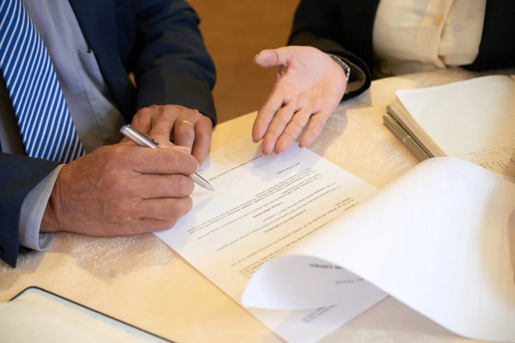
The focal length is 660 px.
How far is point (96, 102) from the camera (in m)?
0.966
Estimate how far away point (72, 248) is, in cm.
70.7
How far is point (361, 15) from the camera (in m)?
0.979
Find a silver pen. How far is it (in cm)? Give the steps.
Location: (155, 144)
Opposite edges: (123, 126), (213, 190)
Size in pixels = √((213 - 123)² + (190 - 126)²) = 110 px
Physical size ≈ 12.3 cm
Depth = focal length · physical size / size in pixels = 660 · 12.3 / 110 = 73.8 cm
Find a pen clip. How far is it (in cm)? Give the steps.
Location: (143, 134)
Opposite edges: (126, 124), (158, 144)
Size in pixels = √((158 - 126)² + (144 - 124)²) = 38 px
Physical size ≈ 4.2 cm
Depth = focal length · physical size / size in pixels = 660 · 4.2 / 38 = 72.9 cm
